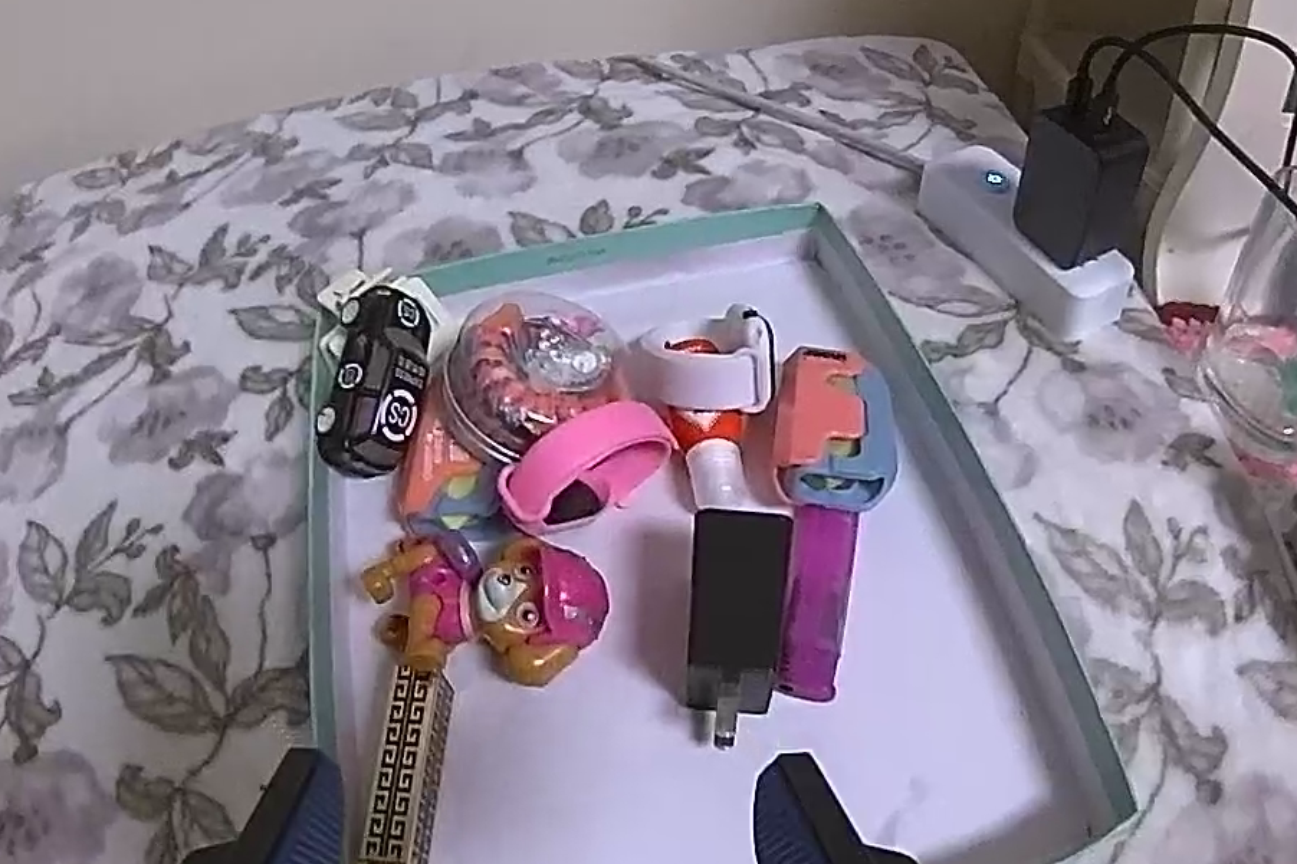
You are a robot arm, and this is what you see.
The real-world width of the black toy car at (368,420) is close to 4 centimetres.
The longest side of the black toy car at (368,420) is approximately 7 centimetres.
